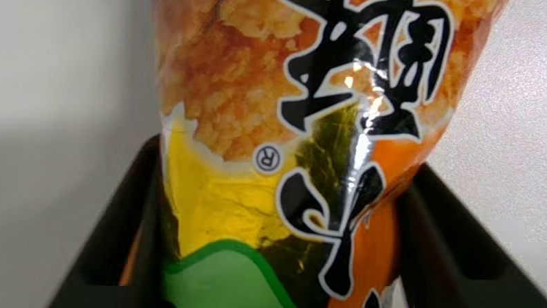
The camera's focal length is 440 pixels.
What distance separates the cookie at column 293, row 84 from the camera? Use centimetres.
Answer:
8.0 centimetres
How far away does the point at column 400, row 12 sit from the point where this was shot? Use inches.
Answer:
3.2 inches
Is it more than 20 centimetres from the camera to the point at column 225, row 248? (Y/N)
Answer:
N
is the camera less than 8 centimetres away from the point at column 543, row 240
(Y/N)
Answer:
N
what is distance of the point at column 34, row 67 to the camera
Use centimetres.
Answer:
13.8 centimetres
